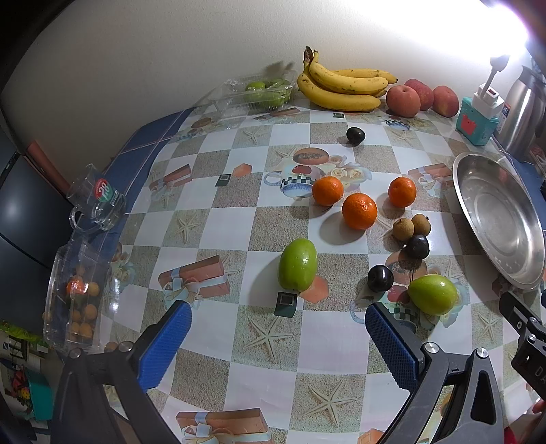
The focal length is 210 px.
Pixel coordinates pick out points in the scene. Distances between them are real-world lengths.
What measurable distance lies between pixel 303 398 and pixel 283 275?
12.2 centimetres

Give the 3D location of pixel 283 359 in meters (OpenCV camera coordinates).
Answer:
(0.007, 0.113, 0.178)

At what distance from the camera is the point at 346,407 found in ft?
0.469

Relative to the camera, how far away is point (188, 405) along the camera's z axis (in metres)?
0.161

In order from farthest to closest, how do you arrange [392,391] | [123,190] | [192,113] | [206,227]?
[192,113] → [123,190] → [206,227] → [392,391]

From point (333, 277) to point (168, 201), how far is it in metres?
0.275

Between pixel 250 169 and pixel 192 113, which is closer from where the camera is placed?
pixel 250 169

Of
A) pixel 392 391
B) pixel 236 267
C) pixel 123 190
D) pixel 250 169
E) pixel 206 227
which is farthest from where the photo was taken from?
pixel 123 190

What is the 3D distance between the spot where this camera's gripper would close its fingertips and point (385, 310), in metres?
0.068

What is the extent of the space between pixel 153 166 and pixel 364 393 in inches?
19.62

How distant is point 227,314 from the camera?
0.208 m

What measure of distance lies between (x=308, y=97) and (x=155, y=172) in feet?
1.116

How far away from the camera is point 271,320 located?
19.8 centimetres

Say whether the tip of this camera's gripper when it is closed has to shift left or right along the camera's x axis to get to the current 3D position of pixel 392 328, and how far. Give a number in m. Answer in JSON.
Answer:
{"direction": "right", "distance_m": 0.052}

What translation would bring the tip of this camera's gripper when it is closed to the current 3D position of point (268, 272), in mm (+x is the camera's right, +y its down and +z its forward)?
(-9, 0, 92)

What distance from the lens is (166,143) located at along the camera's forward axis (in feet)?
1.344

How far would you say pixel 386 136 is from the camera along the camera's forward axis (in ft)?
0.948

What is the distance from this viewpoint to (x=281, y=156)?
0.995 feet

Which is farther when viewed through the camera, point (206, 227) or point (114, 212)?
point (114, 212)

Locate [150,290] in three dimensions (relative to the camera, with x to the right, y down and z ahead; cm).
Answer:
(-16.7, 6.6, 23.7)

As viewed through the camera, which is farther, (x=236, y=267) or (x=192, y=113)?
(x=192, y=113)

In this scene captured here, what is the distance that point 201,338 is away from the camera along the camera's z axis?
199mm

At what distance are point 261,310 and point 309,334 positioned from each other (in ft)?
0.176

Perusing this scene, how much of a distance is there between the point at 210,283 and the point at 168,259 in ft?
0.257

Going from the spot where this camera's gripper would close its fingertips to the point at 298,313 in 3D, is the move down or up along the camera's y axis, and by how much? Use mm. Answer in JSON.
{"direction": "down", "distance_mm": 37}

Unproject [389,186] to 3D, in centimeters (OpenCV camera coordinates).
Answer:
(13.9, -6.6, 22.5)

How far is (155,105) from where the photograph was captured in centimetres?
47.8
